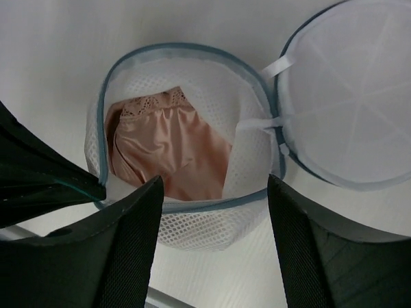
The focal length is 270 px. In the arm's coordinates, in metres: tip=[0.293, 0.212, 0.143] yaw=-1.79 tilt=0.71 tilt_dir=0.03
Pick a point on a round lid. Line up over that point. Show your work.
Round lid: at (363, 96)
Spot straight below the gripper: (231, 157)
Offset right in the picture ≈ 0.112 m
Offset up in the picture ≈ 0.046 m
Picture right, in the arm's axes = (cos(yaw), sin(yaw)) = (cos(-1.79), sin(-1.79)) = (-0.217, -0.976)
Picture up, in the arm's axes = (-sin(yaw), cos(yaw)) = (0.976, -0.217)
Move = offset right × picture right + offset up × picture up = 0.112 × (-0.217, -0.976) + 0.046 × (0.976, -0.217) = (0.021, -0.119) m
New position = tip + move = (0.293, 0.212) + (0.021, -0.119) = (0.314, 0.093) m
Distance to move = √(0.021² + (-0.119)²) = 0.121 m
Lined up already (within 0.02 m)? 0.121 ≥ 0.02, so no
